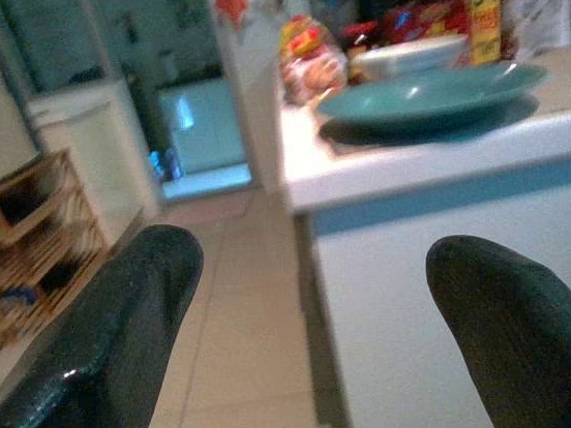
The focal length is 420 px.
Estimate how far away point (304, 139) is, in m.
0.503
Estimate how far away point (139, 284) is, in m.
0.071
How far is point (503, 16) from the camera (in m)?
0.676
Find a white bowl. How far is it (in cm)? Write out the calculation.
Location: (394, 60)
Edges: (358, 67), (463, 48)
Apparent size = √((463 − 358)² + (67 − 48)²) = 107 px
Real size ≈ 14.2 cm
Distance from the camera = focal length × real size ÷ apparent size = 420 × 14.2 ÷ 107 = 55.7 cm
